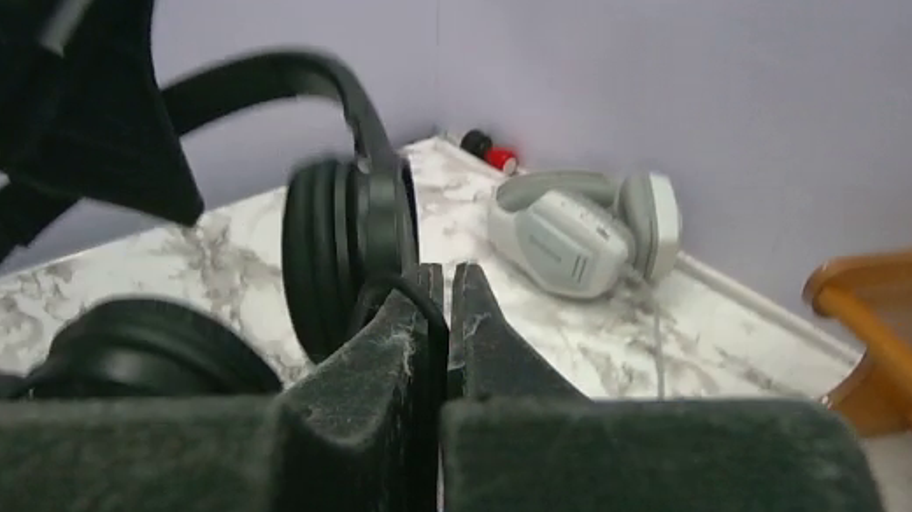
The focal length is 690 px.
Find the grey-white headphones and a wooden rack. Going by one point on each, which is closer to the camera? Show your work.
Grey-white headphones: pixel (579, 230), depth: about 61.0 cm
Wooden rack: pixel (911, 300), depth: about 44.6 cm
Comparison: 44.6 < 61.0
Closer: wooden rack
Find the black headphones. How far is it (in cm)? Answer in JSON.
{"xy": [349, 234], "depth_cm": 18.7}
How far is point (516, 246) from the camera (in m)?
0.657
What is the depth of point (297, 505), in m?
0.040
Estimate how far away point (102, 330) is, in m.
0.176
